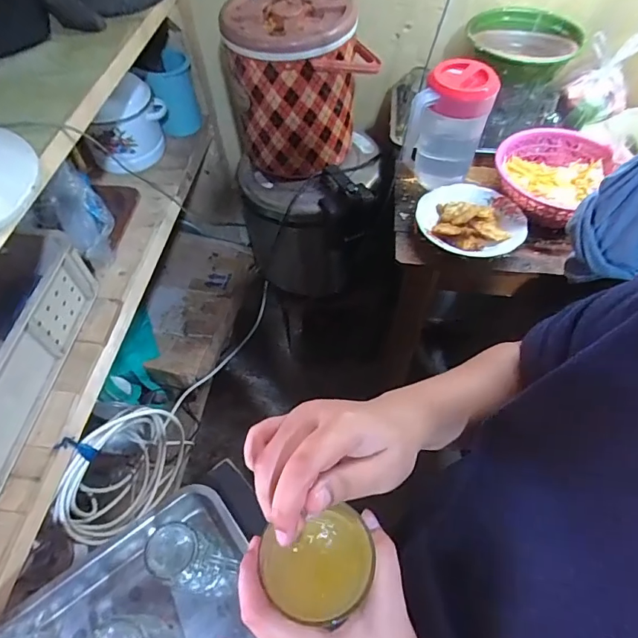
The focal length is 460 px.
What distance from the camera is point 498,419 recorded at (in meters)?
0.313

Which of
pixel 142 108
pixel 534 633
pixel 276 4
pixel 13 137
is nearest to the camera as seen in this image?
pixel 534 633

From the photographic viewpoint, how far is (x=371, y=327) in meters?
1.456

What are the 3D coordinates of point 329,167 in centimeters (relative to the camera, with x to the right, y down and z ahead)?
(2.3, -34.7, 105.3)

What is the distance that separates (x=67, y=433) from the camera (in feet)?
2.551

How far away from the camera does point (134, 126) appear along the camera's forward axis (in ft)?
3.368

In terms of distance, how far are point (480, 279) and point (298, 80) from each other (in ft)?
1.721

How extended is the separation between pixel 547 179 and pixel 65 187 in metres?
0.988

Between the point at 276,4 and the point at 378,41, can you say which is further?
the point at 378,41

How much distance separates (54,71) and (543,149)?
38.10 inches

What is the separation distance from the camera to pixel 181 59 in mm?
1077

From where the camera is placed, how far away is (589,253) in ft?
2.028

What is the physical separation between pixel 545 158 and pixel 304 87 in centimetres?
55.5

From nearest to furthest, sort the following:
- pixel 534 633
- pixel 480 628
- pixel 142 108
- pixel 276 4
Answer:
pixel 534 633 → pixel 480 628 → pixel 276 4 → pixel 142 108

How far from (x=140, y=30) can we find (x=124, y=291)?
1.577 ft

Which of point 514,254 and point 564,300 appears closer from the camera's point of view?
point 514,254

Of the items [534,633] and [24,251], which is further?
[24,251]

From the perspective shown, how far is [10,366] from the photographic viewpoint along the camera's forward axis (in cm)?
70.9

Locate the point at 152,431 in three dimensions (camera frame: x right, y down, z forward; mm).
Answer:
(-374, 253, 1031)

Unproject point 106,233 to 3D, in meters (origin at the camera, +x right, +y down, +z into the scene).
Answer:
(-0.436, -0.175, 0.943)

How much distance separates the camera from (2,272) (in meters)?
0.877

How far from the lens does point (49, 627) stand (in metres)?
0.578

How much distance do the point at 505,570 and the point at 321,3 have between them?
101.6 cm
